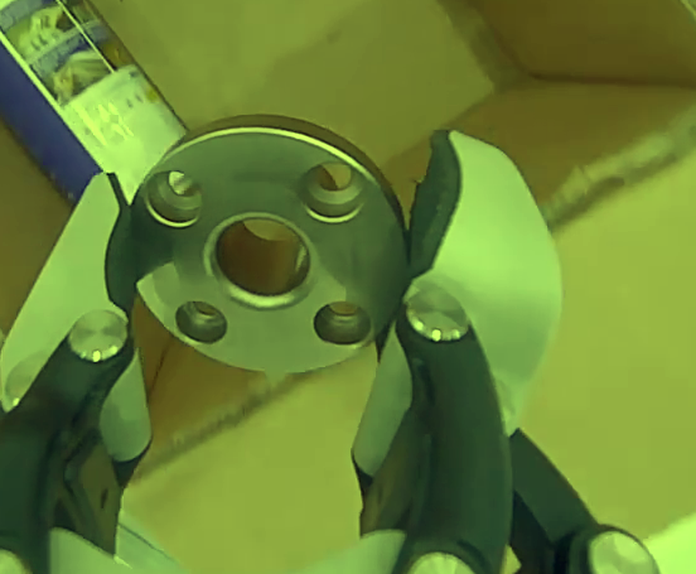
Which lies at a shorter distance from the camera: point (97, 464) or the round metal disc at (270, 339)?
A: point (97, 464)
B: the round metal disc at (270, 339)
A
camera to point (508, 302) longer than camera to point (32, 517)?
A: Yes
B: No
A
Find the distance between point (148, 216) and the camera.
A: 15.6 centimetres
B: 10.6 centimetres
B
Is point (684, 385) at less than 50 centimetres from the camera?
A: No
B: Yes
B
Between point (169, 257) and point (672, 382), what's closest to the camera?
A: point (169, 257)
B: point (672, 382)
A
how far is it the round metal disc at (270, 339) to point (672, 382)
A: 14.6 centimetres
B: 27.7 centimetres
A
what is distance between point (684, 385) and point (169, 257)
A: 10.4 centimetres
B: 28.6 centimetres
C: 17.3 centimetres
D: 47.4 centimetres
C
